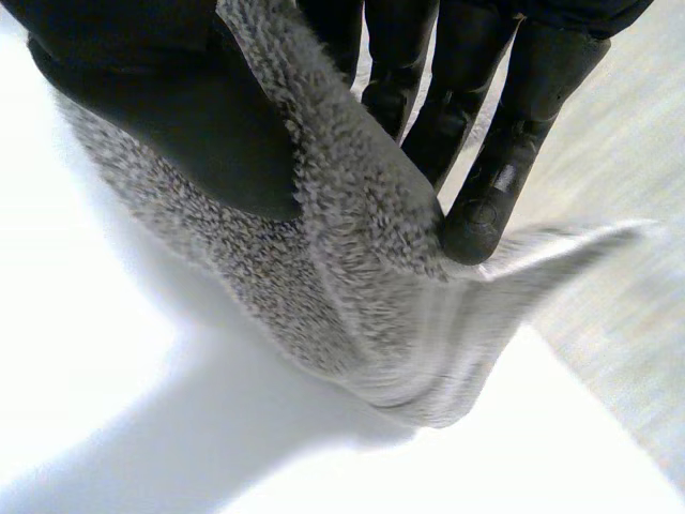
Q1. Depth estimate for the point at (637, 87), please. Reply in plain English.
A1. Measured from the camera, the point at (637, 87) is 477 mm away.

Q2. How far into the scene is the point at (654, 78), counting from the camera? Reply in plain English.
A2. The point at (654, 78) appears at a camera distance of 469 mm.

Q3. Tell me the distance between the point at (637, 87) and the point at (573, 150). Reply in plain English.
A3. The segment joining the point at (637, 87) and the point at (573, 150) has a length of 91 mm.

Q4. From the camera's point of view, is the point at (573, 150) more than 800 mm away?
A4. no

Q5. distance from the point at (654, 78) to the point at (574, 122)? Reply in plain English.
A5. The vector from the point at (654, 78) to the point at (574, 122) has a length of 87 mm.

Q6. Please estimate how far the point at (674, 361) lies from the point at (643, 195). Reply in plain English.
A6. The segment joining the point at (674, 361) and the point at (643, 195) has a length of 200 mm.

Q7. Need depth of the point at (604, 126) from the camera. Reply in plain English.
A7. Measured from the camera, the point at (604, 126) is 498 mm away.

